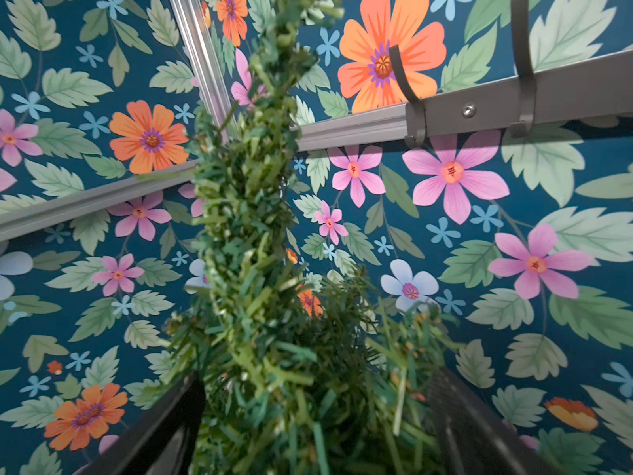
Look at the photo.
- Tell me the distance from the camera to the spot at pixel (456, 387). (in centimetres)
= 8.2
- The spot at pixel (456, 387) is how far from the spot at pixel (556, 424) in centimetres?
= 35.0
- Could you estimate how far the spot at pixel (393, 219) is from the camera in centimetres?
= 35.0
- Depth estimate for the spot at pixel (215, 73), please. (in centimetres)
= 47.7
